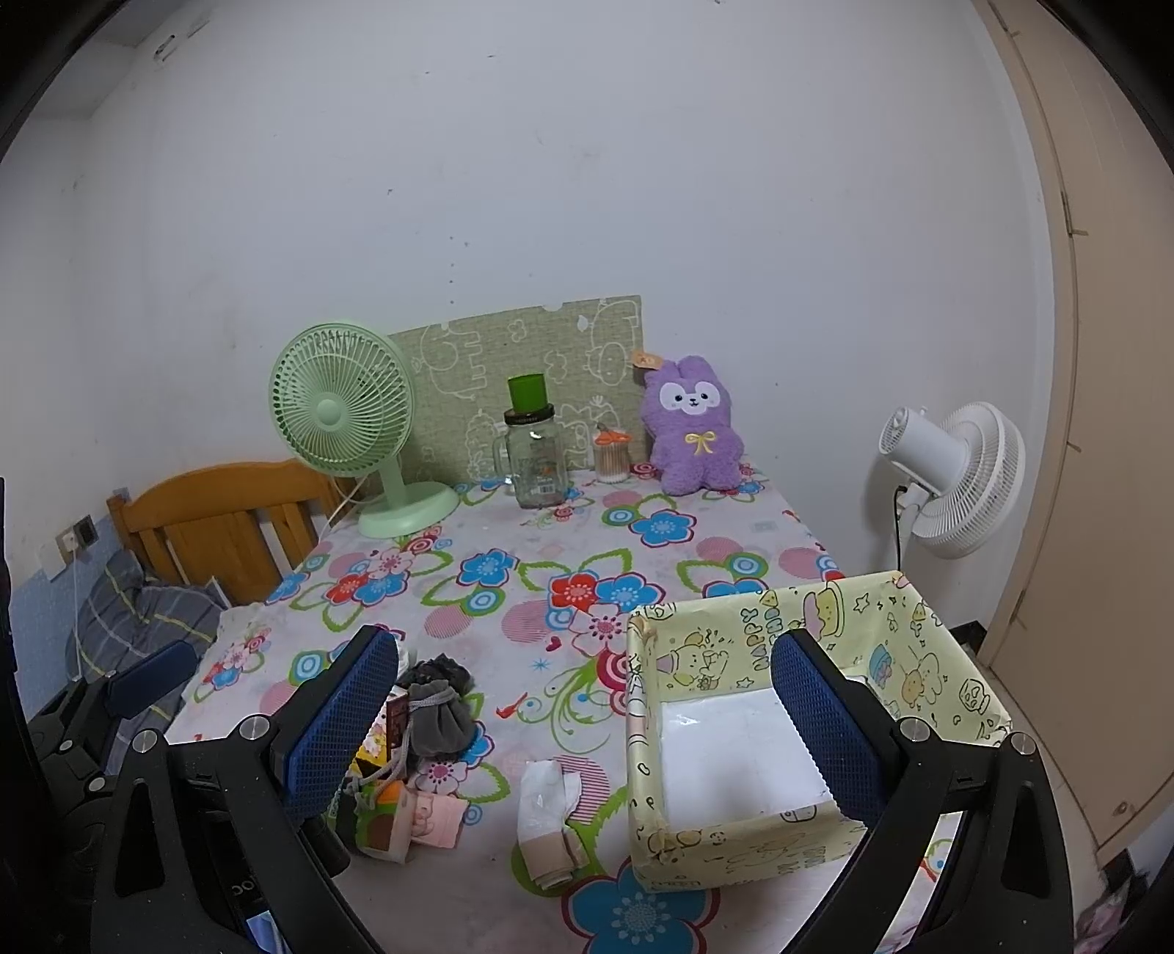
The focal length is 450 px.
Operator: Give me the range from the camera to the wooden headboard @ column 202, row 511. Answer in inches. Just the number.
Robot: 31.2
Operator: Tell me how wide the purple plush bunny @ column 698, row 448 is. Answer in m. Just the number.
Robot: 0.119
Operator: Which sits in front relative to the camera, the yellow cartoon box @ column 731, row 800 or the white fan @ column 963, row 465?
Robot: yellow cartoon box
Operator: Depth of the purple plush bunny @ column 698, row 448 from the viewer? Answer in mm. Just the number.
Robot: 622
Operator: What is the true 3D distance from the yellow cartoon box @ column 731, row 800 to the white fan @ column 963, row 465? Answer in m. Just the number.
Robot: 0.684
